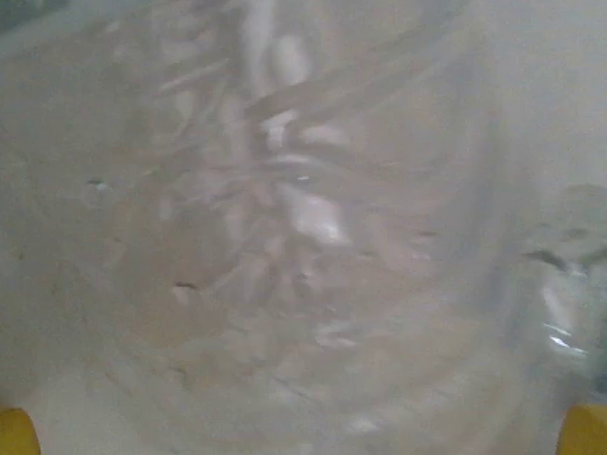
more distant: the surface at (x=445, y=13) or the surface at (x=574, y=56): surface at (x=574, y=56)
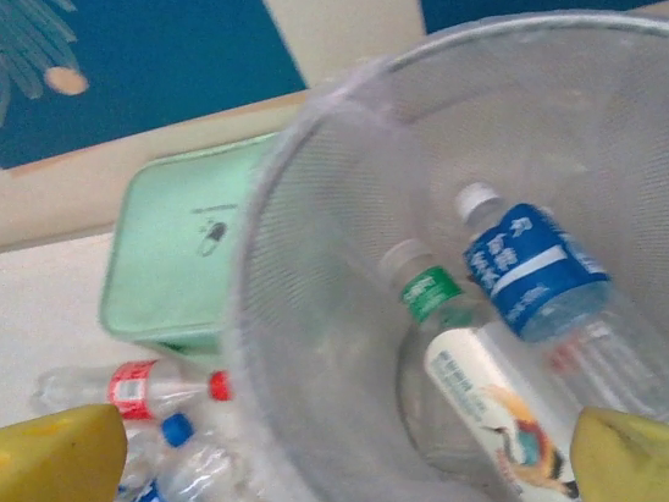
more distant: the surface at (x=415, y=312) or the surface at (x=438, y=139): surface at (x=415, y=312)
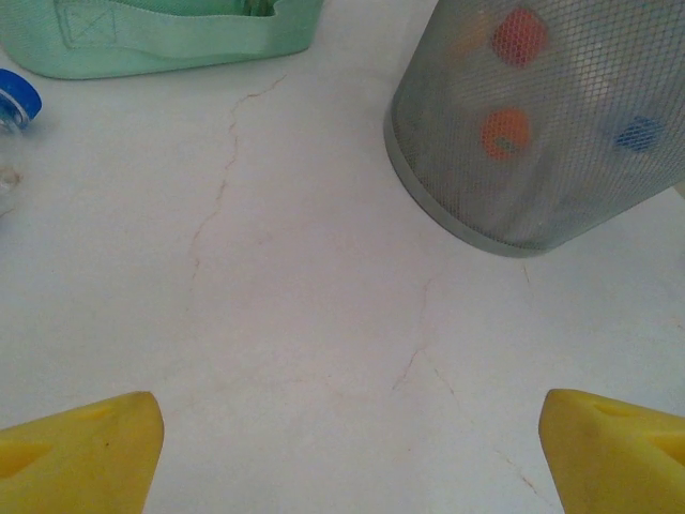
more distant: the surface at (x=665, y=207) or the surface at (x=106, y=379): surface at (x=665, y=207)
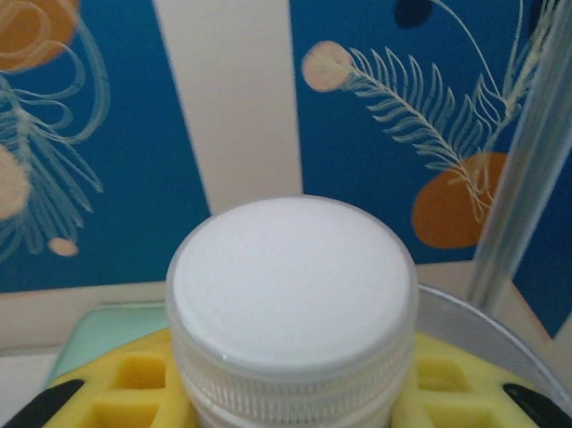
more distant: the surface at (x=504, y=214) or the surface at (x=42, y=307): surface at (x=42, y=307)
